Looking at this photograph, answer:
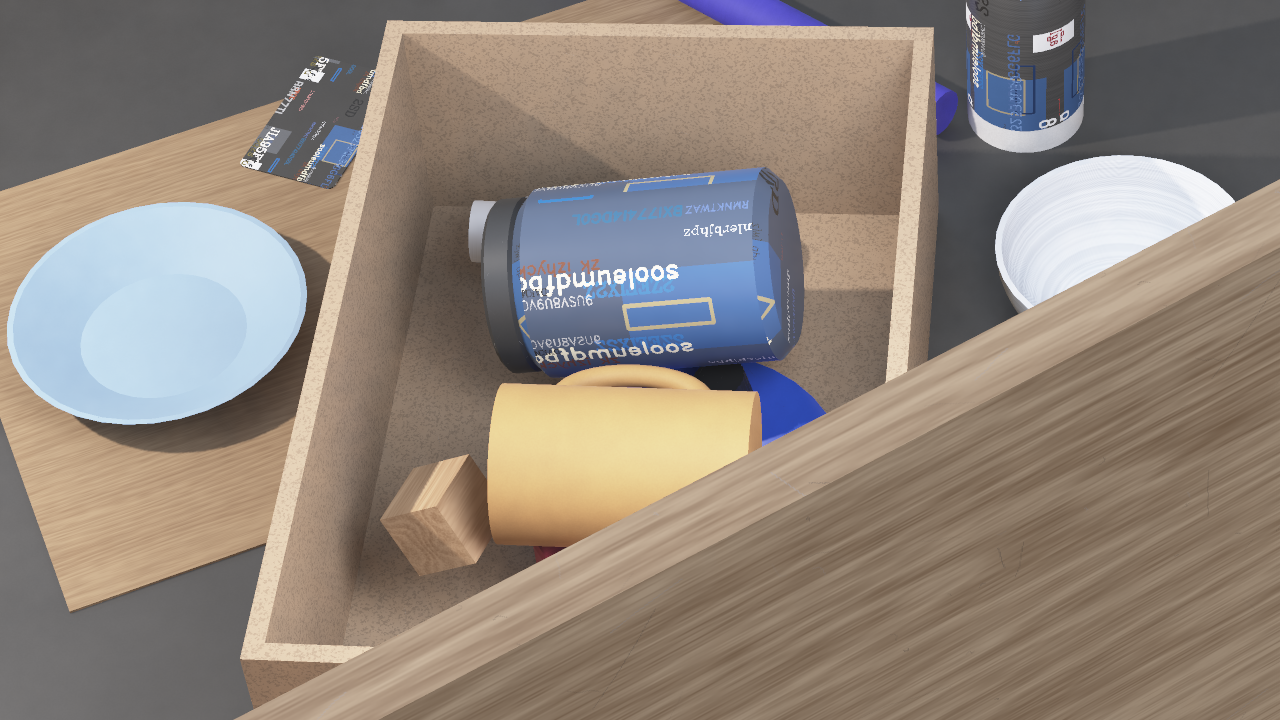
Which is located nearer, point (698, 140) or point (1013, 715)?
point (1013, 715)

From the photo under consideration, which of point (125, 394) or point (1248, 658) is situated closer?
point (1248, 658)

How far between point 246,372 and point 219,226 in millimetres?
98

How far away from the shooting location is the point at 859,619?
0.915 meters

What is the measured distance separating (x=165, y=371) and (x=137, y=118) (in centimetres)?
18.7

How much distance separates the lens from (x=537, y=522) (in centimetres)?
147.0

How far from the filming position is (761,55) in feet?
5.338

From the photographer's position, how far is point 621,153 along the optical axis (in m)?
1.686

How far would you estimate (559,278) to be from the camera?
1550 mm

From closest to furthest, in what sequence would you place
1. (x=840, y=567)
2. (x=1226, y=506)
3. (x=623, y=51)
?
(x=840, y=567)
(x=1226, y=506)
(x=623, y=51)

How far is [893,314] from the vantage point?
1495 mm

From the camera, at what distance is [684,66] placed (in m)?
1.638

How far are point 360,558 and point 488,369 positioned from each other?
0.410 feet

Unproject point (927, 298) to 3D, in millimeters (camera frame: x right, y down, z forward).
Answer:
(135, -29, 1621)

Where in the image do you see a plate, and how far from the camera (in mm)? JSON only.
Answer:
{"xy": [156, 313], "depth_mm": 1693}

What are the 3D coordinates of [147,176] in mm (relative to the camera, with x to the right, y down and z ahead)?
(-251, -94, 1764)

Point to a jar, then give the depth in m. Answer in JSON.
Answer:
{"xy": [644, 273], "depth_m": 1.540}

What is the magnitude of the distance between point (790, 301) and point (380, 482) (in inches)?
8.28

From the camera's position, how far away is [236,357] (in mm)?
1669
